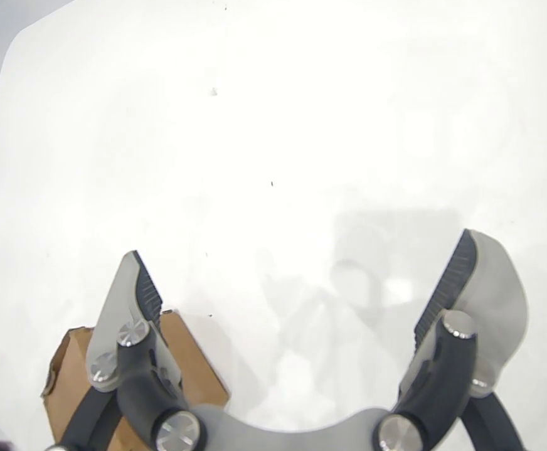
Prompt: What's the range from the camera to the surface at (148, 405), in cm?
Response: 6.3

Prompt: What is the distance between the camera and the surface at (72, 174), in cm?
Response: 35.7

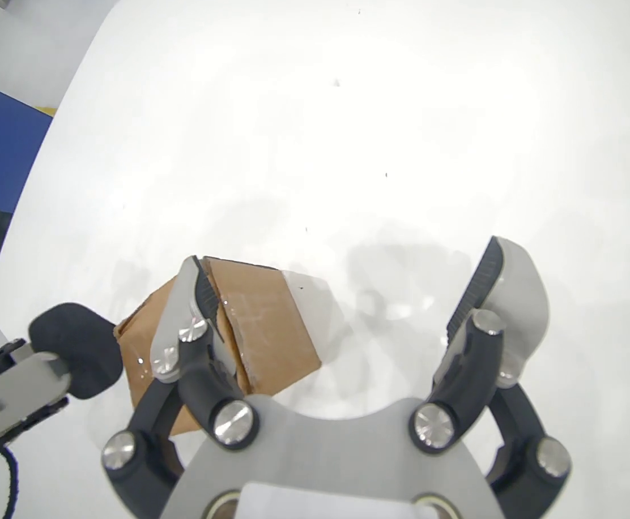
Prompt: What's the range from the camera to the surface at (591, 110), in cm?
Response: 15.5

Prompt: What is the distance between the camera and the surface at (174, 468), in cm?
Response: 7.2

